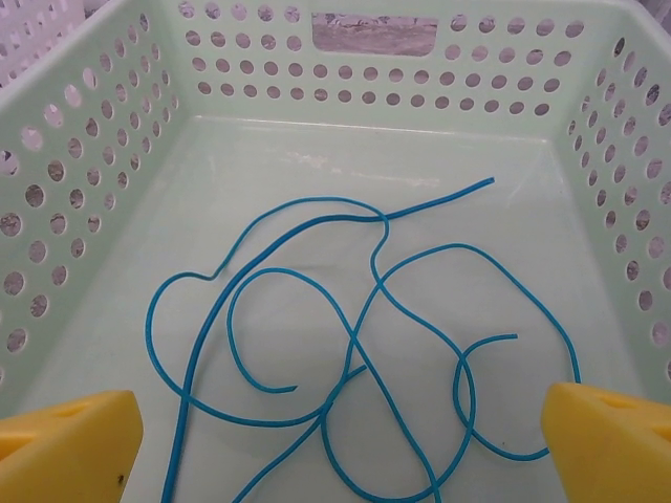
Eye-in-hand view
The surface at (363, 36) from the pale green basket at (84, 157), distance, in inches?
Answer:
10.2in
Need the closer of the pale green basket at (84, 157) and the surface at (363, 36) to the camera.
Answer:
The pale green basket at (84, 157)
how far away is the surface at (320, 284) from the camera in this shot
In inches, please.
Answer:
7.4in
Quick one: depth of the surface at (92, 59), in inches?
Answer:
7.0in
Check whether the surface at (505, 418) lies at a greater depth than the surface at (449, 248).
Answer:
Nope
